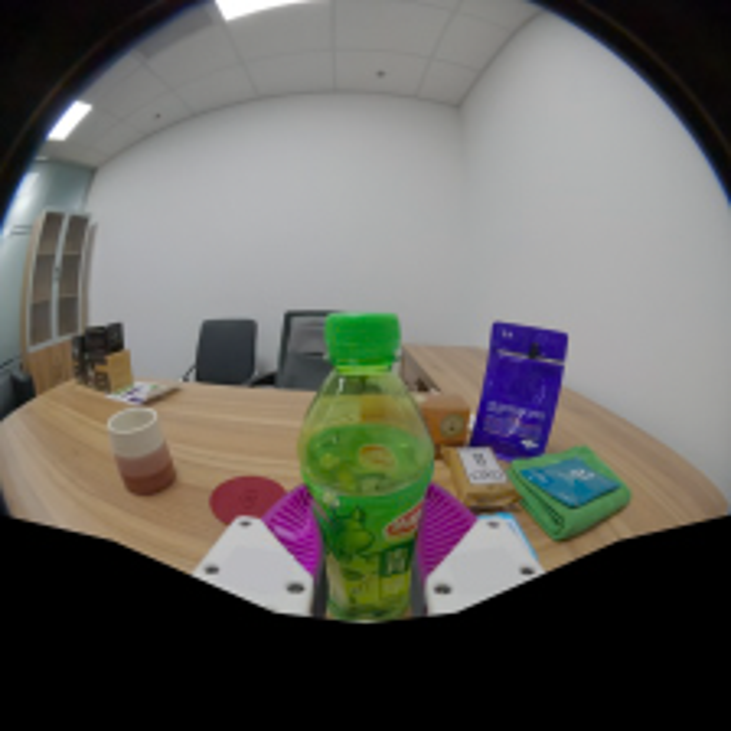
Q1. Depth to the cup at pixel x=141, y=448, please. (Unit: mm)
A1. Around 218 mm.

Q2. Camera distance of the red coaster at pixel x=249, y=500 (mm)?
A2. The depth is 258 mm.

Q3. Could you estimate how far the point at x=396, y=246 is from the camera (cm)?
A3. Estimated at 158.7 cm.

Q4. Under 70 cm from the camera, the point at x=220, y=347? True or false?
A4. False

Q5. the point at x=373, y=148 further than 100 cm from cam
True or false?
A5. True

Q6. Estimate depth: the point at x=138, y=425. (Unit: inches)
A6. Approximately 10.4 in.

